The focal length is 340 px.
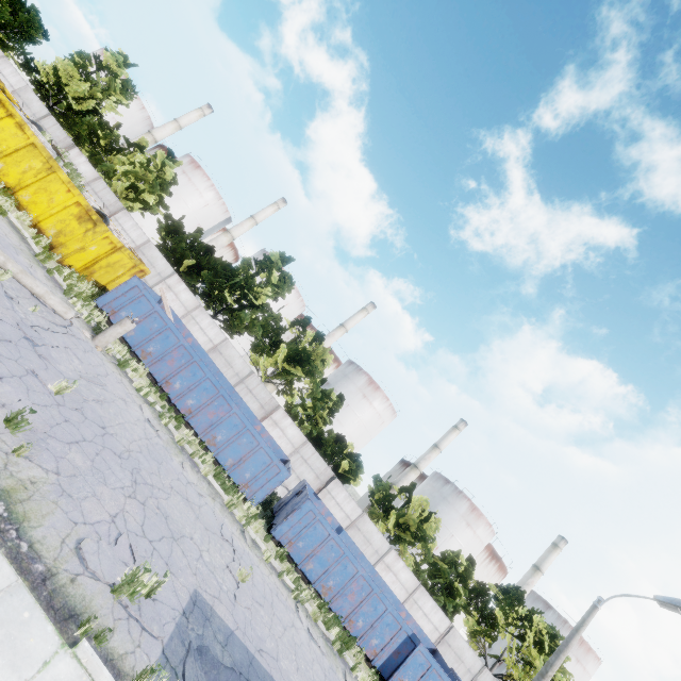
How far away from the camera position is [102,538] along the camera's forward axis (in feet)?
20.2

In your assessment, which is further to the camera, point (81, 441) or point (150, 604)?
point (81, 441)

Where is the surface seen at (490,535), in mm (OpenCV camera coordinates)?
(23421, 30589, 53344)

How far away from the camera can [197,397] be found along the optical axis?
15.4m

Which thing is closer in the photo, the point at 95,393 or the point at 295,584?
the point at 95,393

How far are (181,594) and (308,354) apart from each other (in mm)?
17510

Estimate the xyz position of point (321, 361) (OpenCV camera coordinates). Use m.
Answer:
(-1.53, 1.71, 28.06)

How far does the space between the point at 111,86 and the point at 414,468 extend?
188 feet

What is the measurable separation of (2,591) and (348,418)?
49393mm

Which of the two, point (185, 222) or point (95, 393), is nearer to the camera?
point (95, 393)

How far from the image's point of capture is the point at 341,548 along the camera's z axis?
590 inches

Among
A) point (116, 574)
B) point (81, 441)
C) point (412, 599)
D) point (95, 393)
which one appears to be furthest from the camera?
point (412, 599)

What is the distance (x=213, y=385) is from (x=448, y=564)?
2439 cm

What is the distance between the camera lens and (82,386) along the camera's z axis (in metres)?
9.39

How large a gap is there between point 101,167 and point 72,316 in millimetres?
20055

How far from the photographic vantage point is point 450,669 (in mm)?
18641

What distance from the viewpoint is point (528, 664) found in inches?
968

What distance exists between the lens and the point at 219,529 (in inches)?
428

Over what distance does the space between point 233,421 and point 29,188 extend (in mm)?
14328

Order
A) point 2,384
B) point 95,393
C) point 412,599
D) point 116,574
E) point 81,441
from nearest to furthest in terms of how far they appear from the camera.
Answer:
point 116,574 → point 2,384 → point 81,441 → point 95,393 → point 412,599

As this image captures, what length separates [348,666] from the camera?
40.9 feet

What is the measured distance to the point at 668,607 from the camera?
466 inches

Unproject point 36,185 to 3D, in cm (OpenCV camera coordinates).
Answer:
(-1410, -719, 1580)
